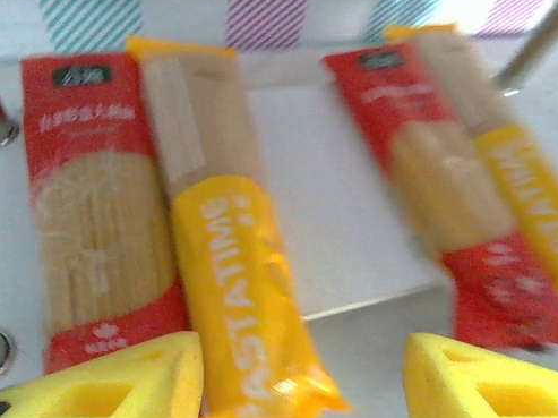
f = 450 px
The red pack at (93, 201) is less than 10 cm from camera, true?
No.
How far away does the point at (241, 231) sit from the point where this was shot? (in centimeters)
Around 26.1 cm.
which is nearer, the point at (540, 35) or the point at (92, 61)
The point at (92, 61).
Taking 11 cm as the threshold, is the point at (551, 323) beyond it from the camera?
Yes.
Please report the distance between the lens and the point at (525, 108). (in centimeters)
Around 52.2 cm.
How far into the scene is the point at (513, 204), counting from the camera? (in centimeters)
Around 32.3 cm.
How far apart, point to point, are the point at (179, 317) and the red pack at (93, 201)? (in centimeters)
Around 8.7 cm.
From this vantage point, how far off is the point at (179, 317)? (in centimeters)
Around 25.4 cm.
